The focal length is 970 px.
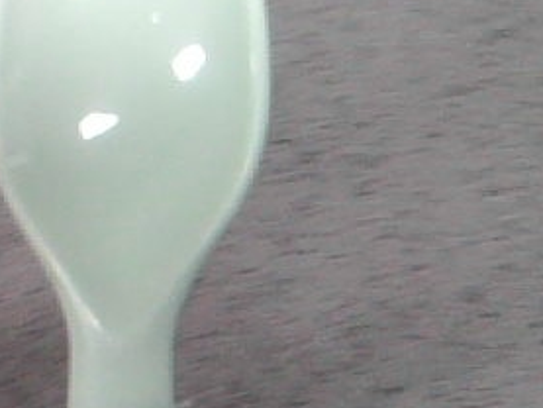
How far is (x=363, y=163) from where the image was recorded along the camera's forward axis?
14.22 inches

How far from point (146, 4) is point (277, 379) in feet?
0.80

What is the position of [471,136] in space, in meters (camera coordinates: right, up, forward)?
(0.071, 0.024, 0.370)

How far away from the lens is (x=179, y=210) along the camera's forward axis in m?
0.11

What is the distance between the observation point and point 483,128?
37.1 cm

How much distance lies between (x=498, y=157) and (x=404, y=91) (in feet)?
0.13

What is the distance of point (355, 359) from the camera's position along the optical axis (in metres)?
0.34

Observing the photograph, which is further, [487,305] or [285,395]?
[487,305]

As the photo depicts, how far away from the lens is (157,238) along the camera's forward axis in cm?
11.0

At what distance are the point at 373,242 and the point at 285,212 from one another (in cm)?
3.2

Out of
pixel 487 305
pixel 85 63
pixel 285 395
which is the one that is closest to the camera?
pixel 85 63

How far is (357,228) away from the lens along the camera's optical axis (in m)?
0.35

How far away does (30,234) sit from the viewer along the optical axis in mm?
110

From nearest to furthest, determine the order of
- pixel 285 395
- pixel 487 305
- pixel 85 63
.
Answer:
pixel 85 63 < pixel 285 395 < pixel 487 305

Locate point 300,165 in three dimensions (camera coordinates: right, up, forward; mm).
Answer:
(10, 14, 357)

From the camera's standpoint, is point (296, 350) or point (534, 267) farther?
point (534, 267)

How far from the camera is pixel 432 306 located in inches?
13.78

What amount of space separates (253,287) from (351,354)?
4.0 centimetres

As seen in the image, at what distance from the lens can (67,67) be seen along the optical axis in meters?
0.10

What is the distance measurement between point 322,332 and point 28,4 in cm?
24.9

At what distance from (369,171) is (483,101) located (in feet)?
0.17

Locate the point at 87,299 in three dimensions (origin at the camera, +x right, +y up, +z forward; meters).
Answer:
(-0.021, -0.011, 0.109)

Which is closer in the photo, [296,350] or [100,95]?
[100,95]
